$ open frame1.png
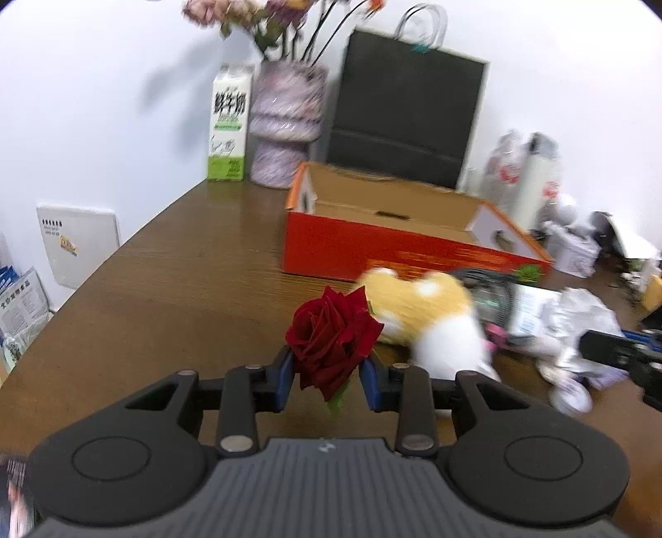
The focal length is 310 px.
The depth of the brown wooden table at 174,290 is 275 mm.
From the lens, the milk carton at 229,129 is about 508 mm away.
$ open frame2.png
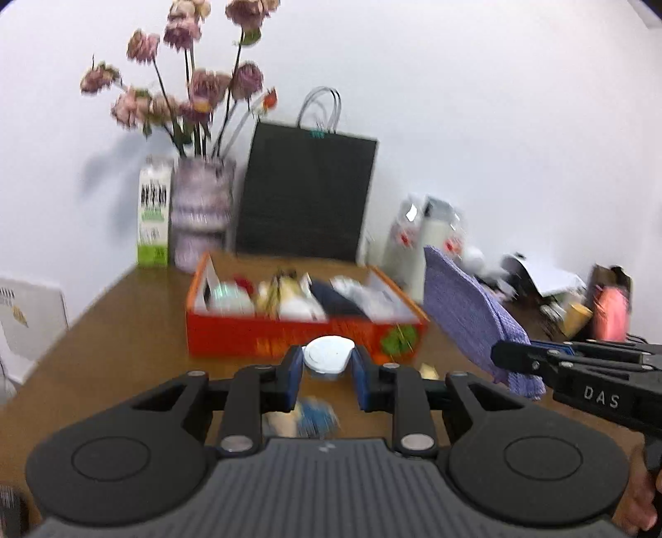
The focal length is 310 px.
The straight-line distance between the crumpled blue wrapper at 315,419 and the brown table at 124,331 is 298 mm.
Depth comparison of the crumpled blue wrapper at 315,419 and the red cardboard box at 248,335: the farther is the red cardboard box.
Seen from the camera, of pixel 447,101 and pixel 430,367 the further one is pixel 447,101.
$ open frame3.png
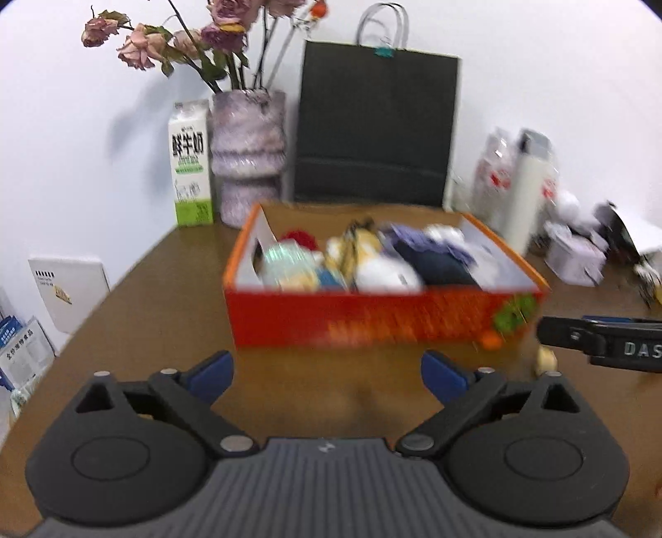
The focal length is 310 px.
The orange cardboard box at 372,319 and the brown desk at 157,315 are 237 mm apart.
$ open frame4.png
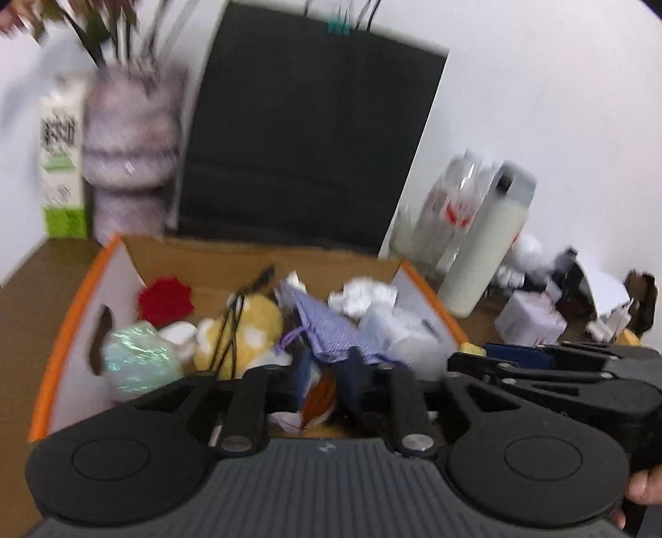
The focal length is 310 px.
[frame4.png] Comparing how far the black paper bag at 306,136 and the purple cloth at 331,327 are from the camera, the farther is the black paper bag.
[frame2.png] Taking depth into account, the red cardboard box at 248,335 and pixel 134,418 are 305 mm apart.
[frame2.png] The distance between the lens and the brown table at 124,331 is 368 mm.
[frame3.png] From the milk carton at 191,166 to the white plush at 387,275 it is 392 mm.
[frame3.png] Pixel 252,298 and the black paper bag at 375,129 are 343 mm apart.
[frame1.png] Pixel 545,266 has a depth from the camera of 317 mm.
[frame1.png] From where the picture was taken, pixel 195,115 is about 580 mm away.
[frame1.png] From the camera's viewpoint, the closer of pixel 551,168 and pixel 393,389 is pixel 393,389.
